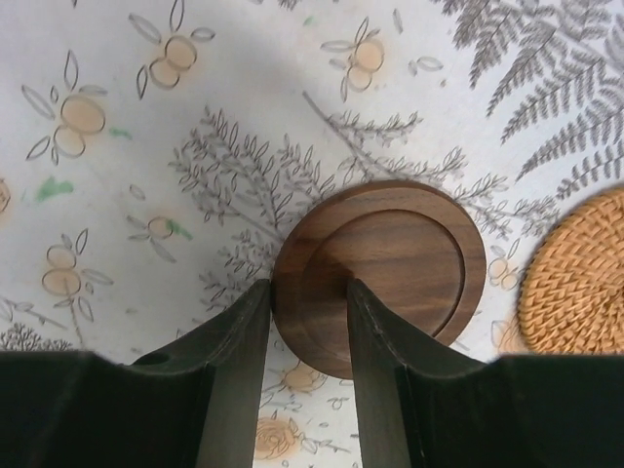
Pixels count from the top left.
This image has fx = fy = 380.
How far is pixel <599, 236> from where the picture was taken? Roughly is fine.
164 mm.
Where along the depth axis is pixel <203, 30>, counting from the camera? Roughly is fine.
117 mm.
How far is pixel <280, 153> from me, looking through this camera? Roughly is fine.
134 mm.
Are the camera and pixel <181, 128> more than 200 mm apart? True or false?
False.
Tell me how far into the scene pixel <315, 167> sits, measured from the camera. Roughly is fine.
138 mm.
